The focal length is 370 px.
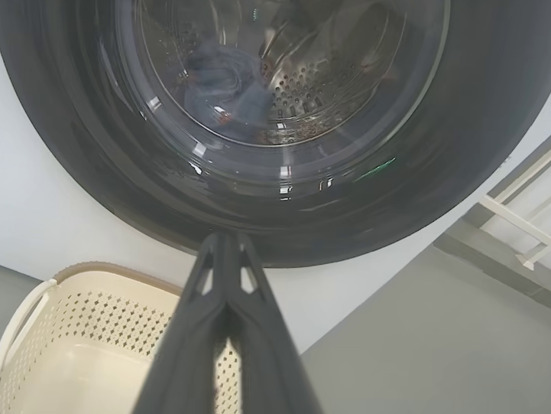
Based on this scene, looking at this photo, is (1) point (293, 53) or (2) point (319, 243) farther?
(2) point (319, 243)

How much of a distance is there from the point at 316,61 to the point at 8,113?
0.319 metres

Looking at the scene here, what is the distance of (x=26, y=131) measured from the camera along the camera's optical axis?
0.370 meters

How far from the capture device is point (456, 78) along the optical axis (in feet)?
1.148

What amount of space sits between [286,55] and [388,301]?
851 millimetres

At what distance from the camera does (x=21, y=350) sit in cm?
36.2

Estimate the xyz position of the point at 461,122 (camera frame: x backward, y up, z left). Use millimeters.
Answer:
(-366, 80, -175)

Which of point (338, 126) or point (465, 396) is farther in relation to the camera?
point (465, 396)

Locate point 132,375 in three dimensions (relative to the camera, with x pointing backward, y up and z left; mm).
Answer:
(-512, -240, 202)

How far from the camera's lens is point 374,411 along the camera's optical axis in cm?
72.3

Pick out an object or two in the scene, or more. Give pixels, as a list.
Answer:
- clothes (227, 88)

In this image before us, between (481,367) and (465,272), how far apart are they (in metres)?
0.527

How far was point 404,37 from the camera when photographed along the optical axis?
1.129 feet

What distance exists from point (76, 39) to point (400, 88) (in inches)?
11.79

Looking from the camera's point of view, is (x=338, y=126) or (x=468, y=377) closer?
(x=338, y=126)

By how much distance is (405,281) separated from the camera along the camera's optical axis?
1.188 m

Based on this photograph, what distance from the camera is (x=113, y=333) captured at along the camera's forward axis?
511mm

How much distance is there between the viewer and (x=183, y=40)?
0.345 metres
